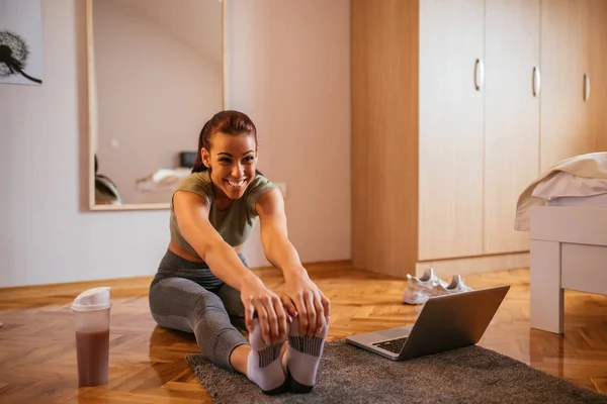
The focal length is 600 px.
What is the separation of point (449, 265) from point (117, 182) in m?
1.84

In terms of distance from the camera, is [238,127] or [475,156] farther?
[475,156]

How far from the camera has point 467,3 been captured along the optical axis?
334 cm

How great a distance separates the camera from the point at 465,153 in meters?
3.38

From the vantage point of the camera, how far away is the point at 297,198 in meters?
3.52

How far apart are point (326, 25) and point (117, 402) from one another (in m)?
2.70

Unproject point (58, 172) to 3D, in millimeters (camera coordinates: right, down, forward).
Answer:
(-1183, -144, 2900)

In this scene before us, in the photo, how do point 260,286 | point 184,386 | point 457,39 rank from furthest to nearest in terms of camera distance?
point 457,39 > point 184,386 > point 260,286

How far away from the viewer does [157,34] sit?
3.08m

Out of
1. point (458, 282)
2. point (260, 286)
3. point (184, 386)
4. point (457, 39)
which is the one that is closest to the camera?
point (260, 286)

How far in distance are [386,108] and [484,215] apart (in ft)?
2.73

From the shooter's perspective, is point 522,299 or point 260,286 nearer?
point 260,286

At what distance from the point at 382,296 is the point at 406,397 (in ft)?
4.57

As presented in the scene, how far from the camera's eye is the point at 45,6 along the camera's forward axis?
286 centimetres

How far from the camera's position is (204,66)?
320 centimetres

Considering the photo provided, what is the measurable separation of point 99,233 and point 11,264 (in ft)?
1.36

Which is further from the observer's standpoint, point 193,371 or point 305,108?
point 305,108

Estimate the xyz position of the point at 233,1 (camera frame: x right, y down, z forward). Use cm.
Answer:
(-38, -110, 329)

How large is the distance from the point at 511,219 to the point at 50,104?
260 centimetres

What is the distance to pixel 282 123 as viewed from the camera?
136 inches

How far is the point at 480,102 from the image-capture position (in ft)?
11.2

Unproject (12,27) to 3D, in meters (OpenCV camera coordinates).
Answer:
(-1.35, -0.81, 2.79)

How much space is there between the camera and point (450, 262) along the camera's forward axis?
11.1 feet
